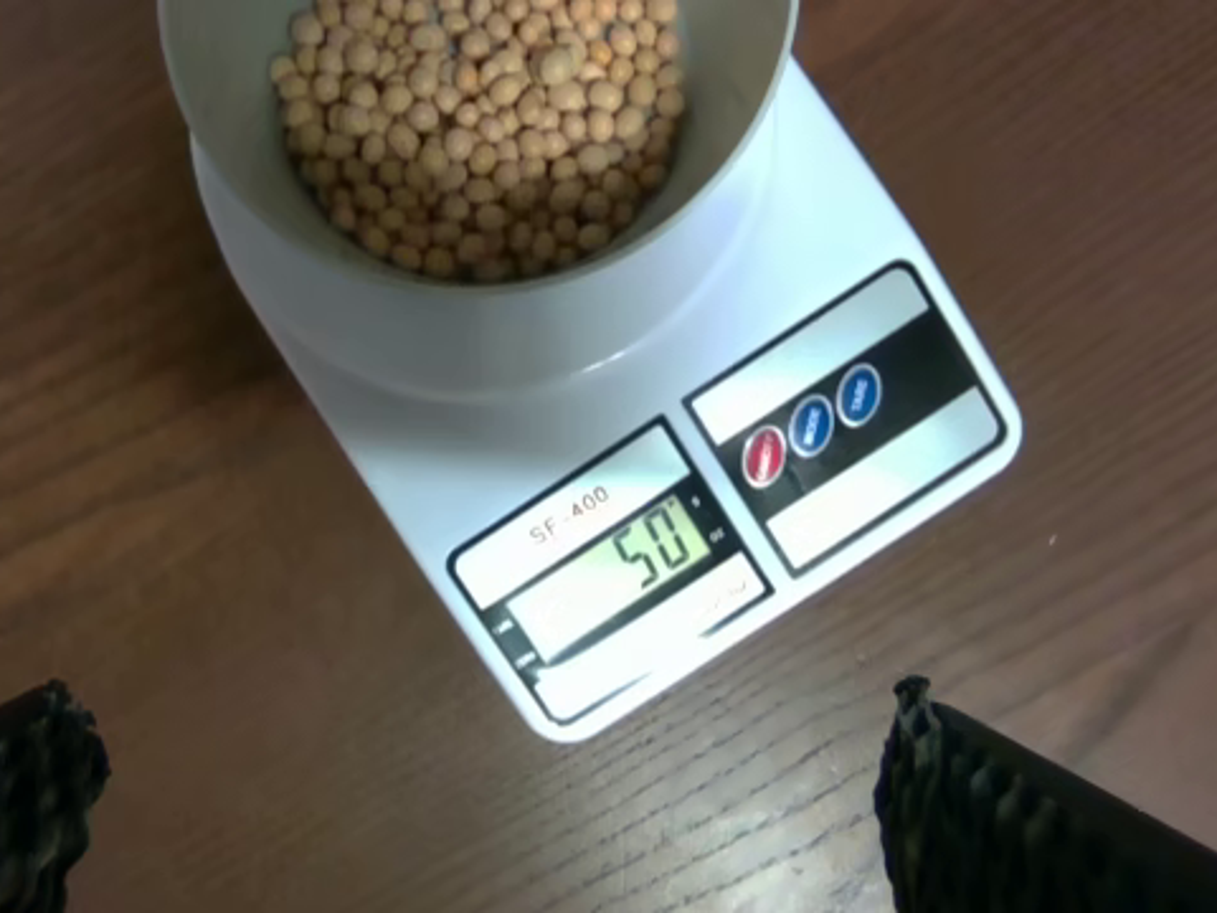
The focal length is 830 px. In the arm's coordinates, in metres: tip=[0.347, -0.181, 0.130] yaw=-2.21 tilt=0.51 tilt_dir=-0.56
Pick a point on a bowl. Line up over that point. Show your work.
Bowl: pixel (515, 323)
Spot straight below the gripper: (510, 614)
Error right in the picture ≈ 0.002 m
Error up in the picture ≈ 0.068 m
Picture right, in the arm's axes = (cos(yaw), sin(yaw)) = (cos(-2.21), sin(-2.21)) = (-0.597, -0.803)
Picture up, in the arm's axes = (-sin(yaw), cos(yaw)) = (0.803, -0.597)
Move = error right × picture right + error up × picture up = 0.002 × (-0.597, -0.803) + 0.068 × (0.803, -0.597) = (0.053, -0.042) m
Target = tip + move = (0.347, -0.181) + (0.053, -0.042) = (0.400, -0.223) m
Distance to move = √(0.053² + (-0.042)²) = 0.068 m
Already lined up (within 0.02 m)? 0.068 ≥ 0.02, so no
